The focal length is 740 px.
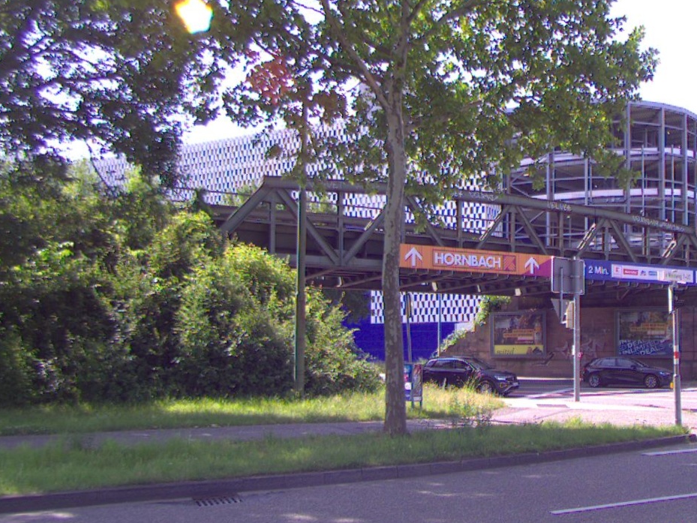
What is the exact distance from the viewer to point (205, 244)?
25.4 metres

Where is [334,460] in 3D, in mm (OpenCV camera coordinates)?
(-164, 2475, 9579)

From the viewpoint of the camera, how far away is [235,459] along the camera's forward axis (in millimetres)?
9684

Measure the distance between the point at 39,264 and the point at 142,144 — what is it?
7.15 m

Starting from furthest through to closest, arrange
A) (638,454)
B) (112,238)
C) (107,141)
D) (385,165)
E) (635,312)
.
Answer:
(635,312), (112,238), (107,141), (385,165), (638,454)

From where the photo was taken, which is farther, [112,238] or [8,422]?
[112,238]

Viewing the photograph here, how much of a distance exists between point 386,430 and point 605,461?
136 inches

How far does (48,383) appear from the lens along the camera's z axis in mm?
19460

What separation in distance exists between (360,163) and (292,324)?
719 centimetres

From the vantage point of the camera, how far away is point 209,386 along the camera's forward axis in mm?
20724

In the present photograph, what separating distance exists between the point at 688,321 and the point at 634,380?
10596 mm

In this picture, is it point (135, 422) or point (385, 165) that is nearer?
point (385, 165)

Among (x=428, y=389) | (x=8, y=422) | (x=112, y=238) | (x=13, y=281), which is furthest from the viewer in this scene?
(x=112, y=238)

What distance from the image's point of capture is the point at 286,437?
11.9m

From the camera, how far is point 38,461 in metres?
10.5

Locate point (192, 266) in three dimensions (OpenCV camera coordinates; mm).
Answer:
(-4642, 202, 23928)

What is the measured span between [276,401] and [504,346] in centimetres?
3018

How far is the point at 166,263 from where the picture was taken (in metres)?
24.2

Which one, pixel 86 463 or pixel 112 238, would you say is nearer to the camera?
pixel 86 463

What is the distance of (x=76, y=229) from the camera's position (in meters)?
25.2

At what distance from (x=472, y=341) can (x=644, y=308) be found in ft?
38.4

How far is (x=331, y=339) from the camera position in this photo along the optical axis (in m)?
24.9

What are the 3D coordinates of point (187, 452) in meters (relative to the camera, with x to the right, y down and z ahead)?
(-2.21, 2.60, 10.77)
